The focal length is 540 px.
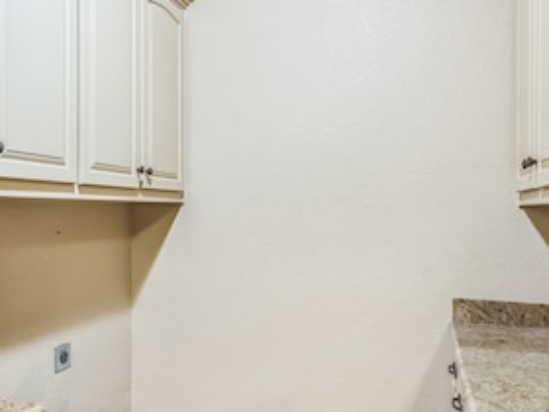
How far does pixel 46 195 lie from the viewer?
150cm

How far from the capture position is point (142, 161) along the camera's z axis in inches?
81.5

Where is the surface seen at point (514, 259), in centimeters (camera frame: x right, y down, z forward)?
(87, 20, 223)

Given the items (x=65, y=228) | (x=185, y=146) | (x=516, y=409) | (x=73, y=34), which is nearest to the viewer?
(x=516, y=409)

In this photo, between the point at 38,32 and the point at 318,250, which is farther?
the point at 318,250

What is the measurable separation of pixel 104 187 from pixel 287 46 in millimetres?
1080

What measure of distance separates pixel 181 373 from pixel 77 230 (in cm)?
88

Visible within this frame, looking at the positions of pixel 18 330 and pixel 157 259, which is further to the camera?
pixel 157 259

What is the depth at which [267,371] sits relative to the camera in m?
2.44

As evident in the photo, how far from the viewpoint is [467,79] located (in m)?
2.25

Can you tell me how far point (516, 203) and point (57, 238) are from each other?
5.81ft

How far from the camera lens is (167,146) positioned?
7.55 ft

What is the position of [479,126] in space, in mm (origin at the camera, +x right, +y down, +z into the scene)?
(760, -308, 2247)

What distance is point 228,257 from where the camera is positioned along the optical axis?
2.48m

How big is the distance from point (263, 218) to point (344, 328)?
577 mm

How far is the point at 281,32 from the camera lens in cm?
241

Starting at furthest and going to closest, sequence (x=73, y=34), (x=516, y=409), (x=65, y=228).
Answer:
1. (x=65, y=228)
2. (x=73, y=34)
3. (x=516, y=409)

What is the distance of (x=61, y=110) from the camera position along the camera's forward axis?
1558 millimetres

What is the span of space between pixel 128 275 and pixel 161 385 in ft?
1.83

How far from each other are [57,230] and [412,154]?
1468 millimetres

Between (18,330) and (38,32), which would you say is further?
(18,330)

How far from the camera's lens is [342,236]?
236cm

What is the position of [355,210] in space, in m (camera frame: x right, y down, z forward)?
(0.31, 0.02, 2.35)
